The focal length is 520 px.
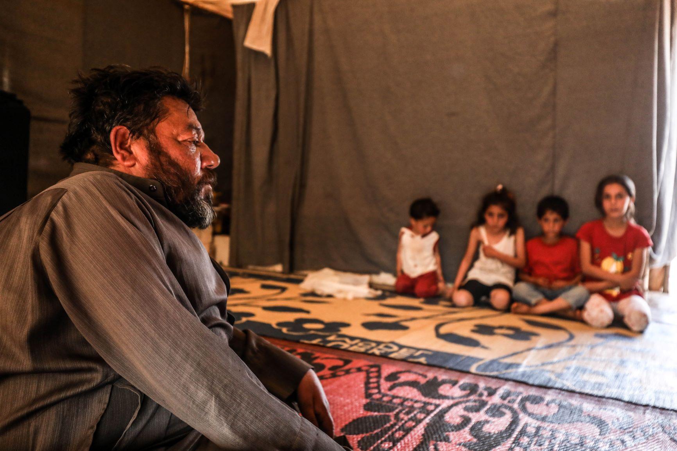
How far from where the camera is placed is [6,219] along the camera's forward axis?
823mm

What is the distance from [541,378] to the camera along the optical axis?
1827 millimetres

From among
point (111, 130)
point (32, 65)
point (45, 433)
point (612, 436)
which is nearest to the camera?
point (45, 433)

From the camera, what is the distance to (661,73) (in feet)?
9.74

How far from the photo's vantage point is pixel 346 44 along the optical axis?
395 cm

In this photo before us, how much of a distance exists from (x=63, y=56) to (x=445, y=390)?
10.6 feet

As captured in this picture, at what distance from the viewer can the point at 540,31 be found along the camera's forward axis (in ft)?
10.7

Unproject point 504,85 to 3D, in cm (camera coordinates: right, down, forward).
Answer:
(108, -91, 341)

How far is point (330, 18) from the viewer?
3982 mm

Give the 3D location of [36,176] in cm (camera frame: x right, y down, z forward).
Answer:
(-192, -31, 333)

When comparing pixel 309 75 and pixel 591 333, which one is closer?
pixel 591 333

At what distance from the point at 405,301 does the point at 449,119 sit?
4.26 feet

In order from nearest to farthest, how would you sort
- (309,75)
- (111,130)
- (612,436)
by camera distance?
(111,130)
(612,436)
(309,75)

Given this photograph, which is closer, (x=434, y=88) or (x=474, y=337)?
(x=474, y=337)

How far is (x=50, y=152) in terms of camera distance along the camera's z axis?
3.41m

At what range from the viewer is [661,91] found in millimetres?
2971

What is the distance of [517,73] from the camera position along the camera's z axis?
336 cm

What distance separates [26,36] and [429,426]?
333cm

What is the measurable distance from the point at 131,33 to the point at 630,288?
378 cm

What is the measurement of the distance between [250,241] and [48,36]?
2.04m

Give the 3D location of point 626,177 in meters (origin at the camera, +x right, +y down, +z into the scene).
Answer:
(1.66, -0.28, 3.00)

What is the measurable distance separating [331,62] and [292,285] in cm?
174

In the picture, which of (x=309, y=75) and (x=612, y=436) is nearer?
(x=612, y=436)
